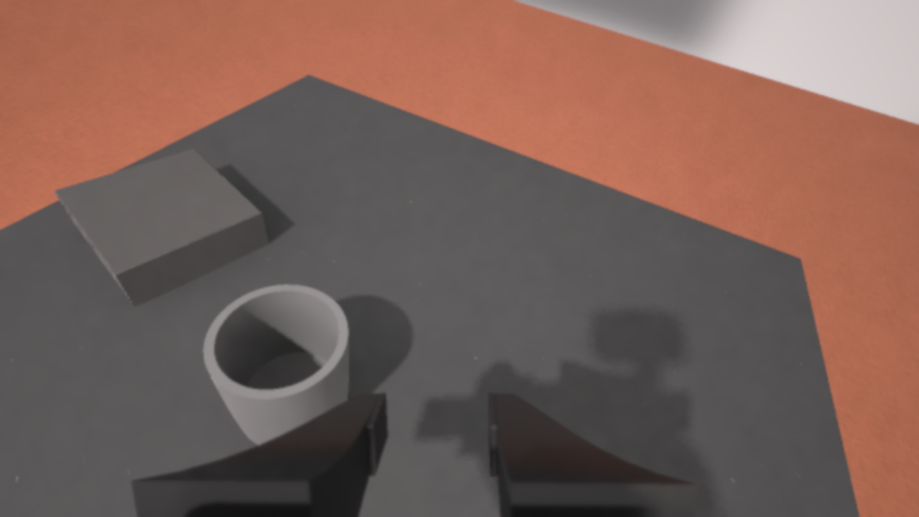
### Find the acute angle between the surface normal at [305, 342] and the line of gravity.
About 87 degrees

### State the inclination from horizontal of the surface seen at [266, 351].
About 87 degrees

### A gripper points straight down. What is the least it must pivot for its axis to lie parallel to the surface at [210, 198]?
About 90 degrees

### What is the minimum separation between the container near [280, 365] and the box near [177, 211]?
About 8.3 cm

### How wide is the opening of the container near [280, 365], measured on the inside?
About 5.3 cm

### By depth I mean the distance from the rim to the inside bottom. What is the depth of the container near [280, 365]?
About 5.5 cm

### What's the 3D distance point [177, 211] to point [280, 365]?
About 12.8 cm

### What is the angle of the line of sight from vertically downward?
About 45 degrees

